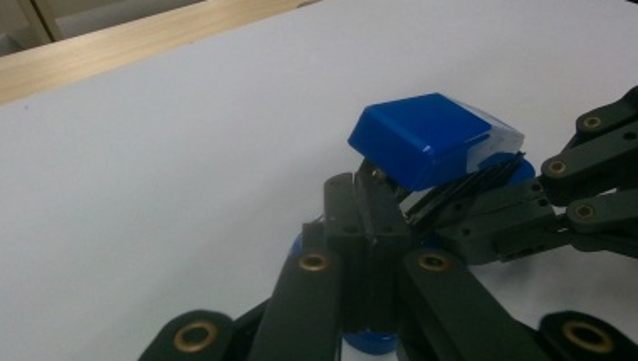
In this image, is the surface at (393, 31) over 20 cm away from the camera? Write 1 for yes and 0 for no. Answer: 1
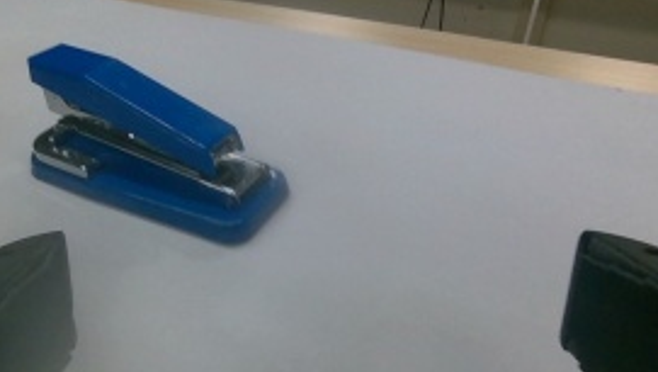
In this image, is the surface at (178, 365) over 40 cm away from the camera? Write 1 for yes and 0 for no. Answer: 0
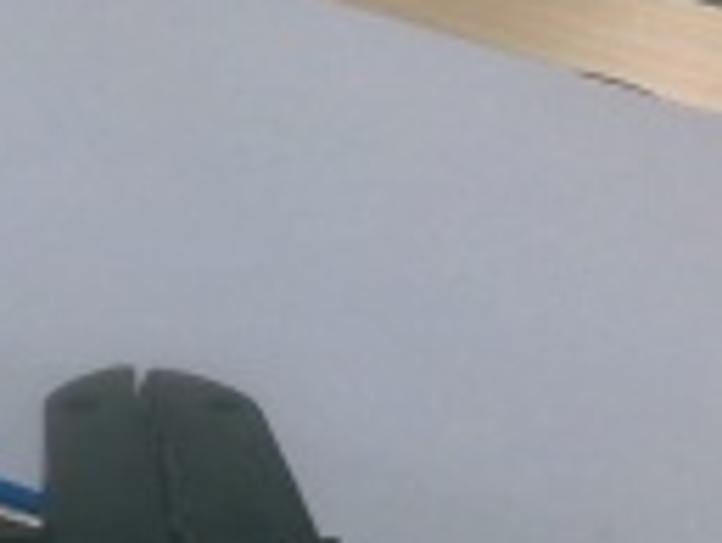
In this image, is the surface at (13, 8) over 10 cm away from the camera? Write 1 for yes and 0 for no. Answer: 1
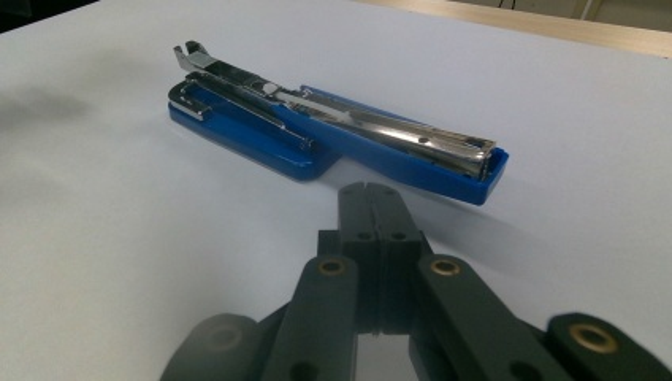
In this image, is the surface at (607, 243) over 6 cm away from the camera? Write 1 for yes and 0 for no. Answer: 1
